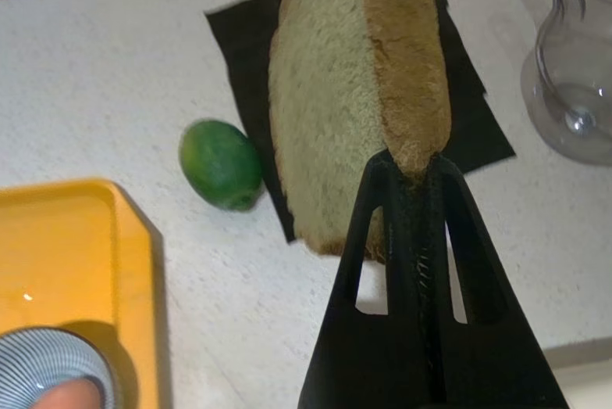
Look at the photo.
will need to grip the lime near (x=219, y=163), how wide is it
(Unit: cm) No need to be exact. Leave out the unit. 9
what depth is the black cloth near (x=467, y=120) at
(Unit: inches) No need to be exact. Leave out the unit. 21
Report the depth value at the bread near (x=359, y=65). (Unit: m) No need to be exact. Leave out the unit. 0.11
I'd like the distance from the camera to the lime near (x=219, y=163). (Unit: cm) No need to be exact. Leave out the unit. 43
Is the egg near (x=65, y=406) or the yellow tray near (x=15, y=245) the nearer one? egg
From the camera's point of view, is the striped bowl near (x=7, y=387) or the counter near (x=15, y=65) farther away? counter
